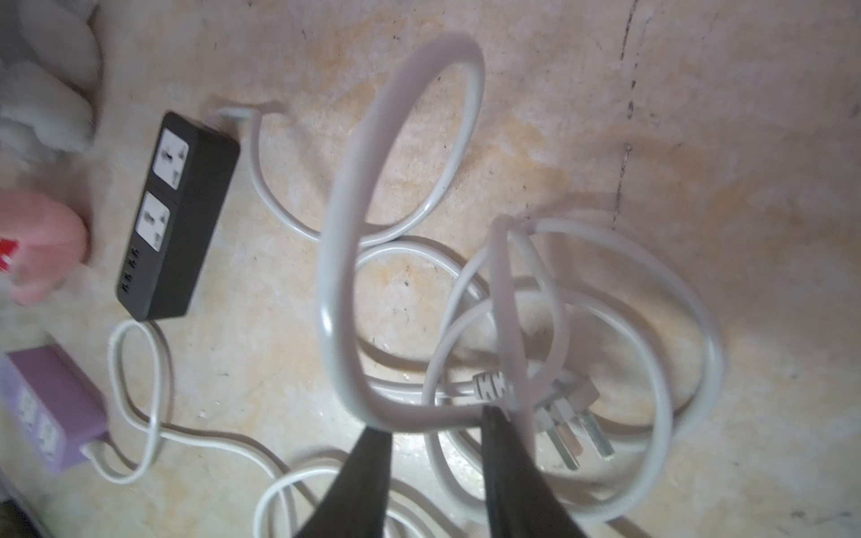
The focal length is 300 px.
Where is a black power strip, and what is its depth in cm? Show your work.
Pixel: (195, 155)
Opposite edges: (148, 320), (204, 126)
Apparent size = sqrt((204 - 148)^2 + (320 - 126)^2) = 202 px
Physical size ≈ 15.5 cm
Depth = focal length * physical size / apparent size = 300 * 15.5 / 202 = 23.0 cm
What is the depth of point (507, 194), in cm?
17.2
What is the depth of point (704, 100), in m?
0.14
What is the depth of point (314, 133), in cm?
22.3
